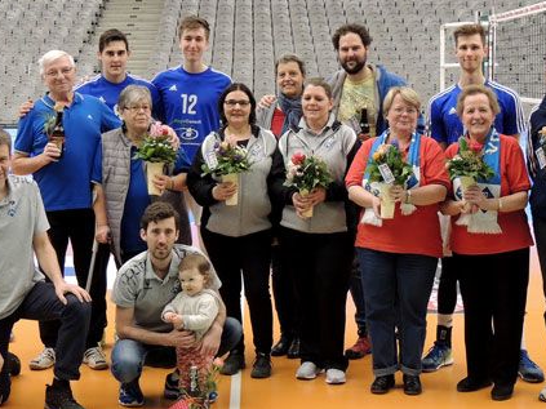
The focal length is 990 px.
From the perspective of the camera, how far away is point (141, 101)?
5592mm

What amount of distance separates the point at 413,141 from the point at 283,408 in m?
1.56

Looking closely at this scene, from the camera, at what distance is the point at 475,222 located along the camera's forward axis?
205 inches

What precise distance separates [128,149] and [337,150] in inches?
47.9

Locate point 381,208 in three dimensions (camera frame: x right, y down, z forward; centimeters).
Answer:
(56, 2, 510)

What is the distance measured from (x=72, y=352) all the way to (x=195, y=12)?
18379 mm

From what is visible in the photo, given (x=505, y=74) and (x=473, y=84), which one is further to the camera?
(x=505, y=74)

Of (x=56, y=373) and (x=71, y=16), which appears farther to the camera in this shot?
(x=71, y=16)

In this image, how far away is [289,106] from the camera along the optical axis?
600 cm

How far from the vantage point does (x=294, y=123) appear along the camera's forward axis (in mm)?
5884

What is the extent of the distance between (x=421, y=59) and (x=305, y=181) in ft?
51.1

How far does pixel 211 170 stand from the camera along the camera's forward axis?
5.38 meters

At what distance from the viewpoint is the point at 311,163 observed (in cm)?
528

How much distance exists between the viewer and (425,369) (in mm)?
5803

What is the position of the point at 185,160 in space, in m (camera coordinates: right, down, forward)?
(-0.54, -0.27, 6.01)

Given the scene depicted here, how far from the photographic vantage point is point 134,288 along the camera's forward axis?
507cm

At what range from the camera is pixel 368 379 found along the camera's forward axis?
565cm

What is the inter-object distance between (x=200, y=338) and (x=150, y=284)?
39cm

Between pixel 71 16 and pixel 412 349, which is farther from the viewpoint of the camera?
pixel 71 16

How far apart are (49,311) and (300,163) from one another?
1.52 metres

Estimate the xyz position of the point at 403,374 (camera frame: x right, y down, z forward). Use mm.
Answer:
(711, 930, 5424)
